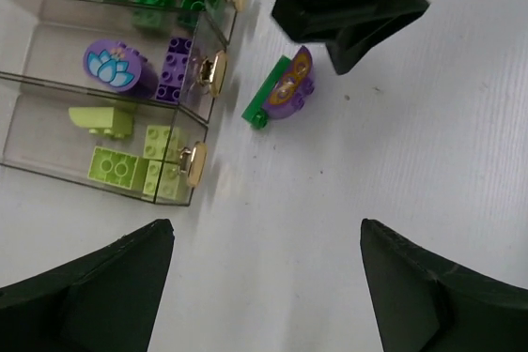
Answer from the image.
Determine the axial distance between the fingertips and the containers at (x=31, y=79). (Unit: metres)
0.195
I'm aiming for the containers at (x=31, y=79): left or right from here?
left
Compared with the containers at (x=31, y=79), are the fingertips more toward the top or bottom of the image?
bottom
